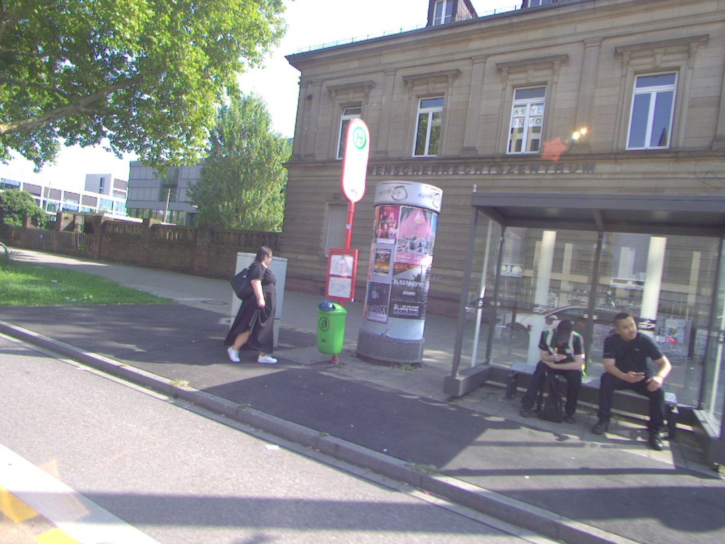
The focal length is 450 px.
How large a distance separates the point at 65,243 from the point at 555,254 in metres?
31.2

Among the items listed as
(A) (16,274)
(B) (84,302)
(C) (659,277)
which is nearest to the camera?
(C) (659,277)

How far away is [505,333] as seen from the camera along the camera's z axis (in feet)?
41.8

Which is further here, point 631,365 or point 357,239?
point 357,239

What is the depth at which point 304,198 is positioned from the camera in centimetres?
1888

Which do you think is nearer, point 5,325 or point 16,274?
point 5,325

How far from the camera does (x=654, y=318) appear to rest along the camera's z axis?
5.67 metres

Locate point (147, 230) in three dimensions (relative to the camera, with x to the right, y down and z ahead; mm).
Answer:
(-11594, -2127, 24257)

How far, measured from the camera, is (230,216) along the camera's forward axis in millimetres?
36786

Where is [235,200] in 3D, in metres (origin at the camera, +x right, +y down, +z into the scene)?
(-10.39, -5.62, 36.80)

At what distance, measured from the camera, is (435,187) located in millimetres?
7047

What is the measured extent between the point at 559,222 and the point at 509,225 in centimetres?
71

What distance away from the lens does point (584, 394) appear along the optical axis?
223 inches

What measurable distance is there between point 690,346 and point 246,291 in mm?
11810

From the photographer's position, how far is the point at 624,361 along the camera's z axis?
5105 mm

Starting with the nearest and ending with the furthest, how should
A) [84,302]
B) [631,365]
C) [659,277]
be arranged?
[631,365]
[659,277]
[84,302]

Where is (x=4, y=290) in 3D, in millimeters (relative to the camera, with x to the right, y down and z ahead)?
(-8154, 416, 10192)

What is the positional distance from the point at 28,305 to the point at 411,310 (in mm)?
7806

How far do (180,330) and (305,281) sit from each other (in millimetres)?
10524

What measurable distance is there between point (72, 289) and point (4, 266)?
6.37m

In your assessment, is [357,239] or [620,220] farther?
[357,239]

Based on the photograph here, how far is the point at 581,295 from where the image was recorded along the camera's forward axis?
43.4ft

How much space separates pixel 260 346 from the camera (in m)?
6.16
